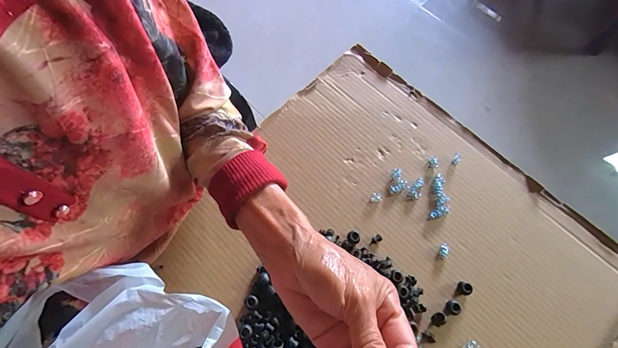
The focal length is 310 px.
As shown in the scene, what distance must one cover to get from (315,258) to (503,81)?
125.0cm

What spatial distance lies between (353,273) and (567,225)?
33.7 cm

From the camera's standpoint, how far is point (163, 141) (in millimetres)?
284

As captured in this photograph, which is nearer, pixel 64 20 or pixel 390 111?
pixel 64 20

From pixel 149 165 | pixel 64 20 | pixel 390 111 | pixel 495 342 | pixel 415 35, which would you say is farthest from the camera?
pixel 415 35

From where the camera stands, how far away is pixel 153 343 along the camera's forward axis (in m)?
0.233

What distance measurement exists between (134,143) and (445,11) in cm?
133.8

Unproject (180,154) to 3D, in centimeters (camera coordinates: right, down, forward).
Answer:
(-12.4, -1.9, 30.3)

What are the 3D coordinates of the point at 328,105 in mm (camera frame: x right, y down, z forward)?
(27, -95, 437)

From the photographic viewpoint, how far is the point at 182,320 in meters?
0.240

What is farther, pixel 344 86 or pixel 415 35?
pixel 415 35

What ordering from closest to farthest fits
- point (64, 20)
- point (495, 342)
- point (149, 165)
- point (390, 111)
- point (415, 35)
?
point (64, 20) < point (149, 165) < point (495, 342) < point (390, 111) < point (415, 35)

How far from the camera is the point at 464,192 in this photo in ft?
1.313

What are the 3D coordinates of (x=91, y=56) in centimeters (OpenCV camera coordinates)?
(-13.3, -7.2, 19.2)

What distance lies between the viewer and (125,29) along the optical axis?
0.207 meters

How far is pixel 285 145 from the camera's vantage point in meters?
0.413

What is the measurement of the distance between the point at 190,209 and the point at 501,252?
37.7cm

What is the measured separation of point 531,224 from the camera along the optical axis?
15.30 inches

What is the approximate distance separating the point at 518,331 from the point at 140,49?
0.456 metres

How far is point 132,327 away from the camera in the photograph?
0.238 meters

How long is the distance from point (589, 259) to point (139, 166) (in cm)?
49.9

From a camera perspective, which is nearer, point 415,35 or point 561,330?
point 561,330

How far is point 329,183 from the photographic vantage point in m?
0.400
